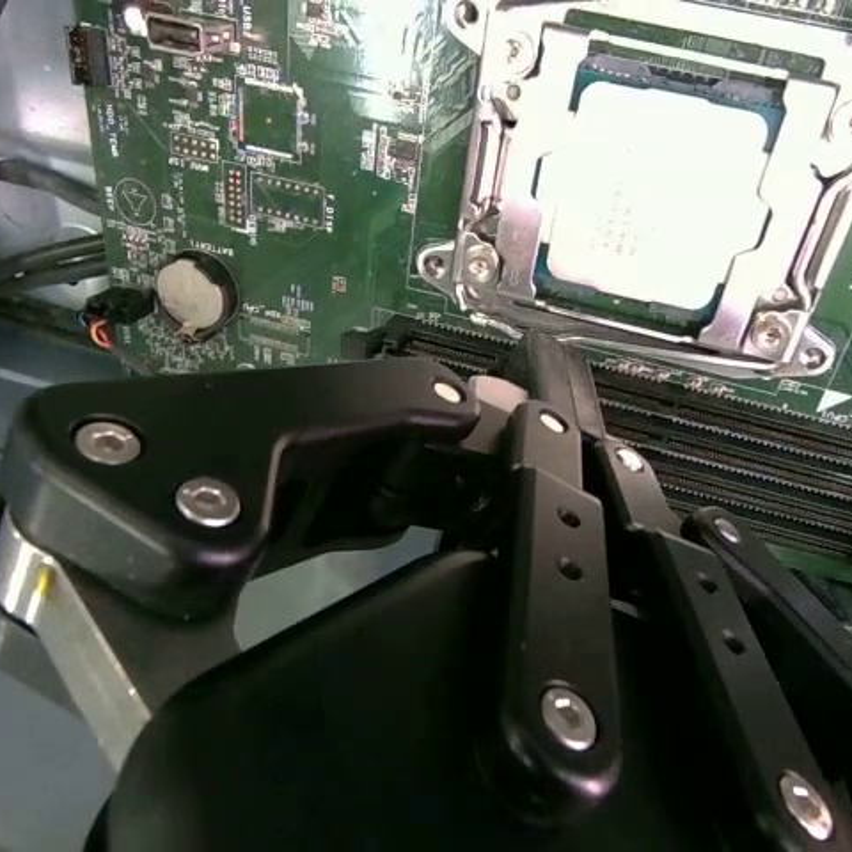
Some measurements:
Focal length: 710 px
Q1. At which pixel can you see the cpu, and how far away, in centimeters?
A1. x=654, y=183, 14.9 cm

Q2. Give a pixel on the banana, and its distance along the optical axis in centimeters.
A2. This image doesn't seem to have a banana in it.

